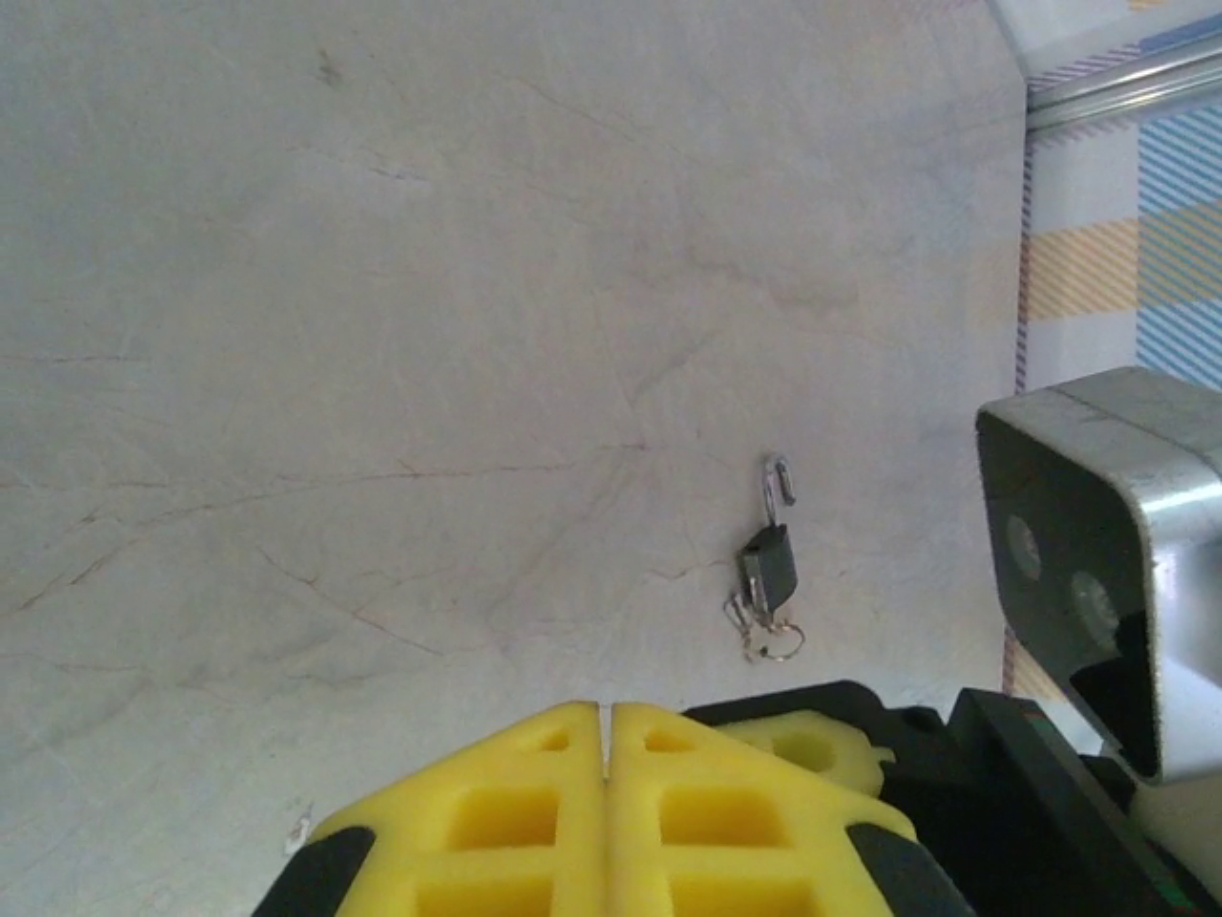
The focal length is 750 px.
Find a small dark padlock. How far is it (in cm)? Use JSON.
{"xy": [766, 562], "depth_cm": 31.8}
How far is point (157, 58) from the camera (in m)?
0.158
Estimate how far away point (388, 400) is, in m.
0.198
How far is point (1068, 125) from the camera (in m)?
0.713
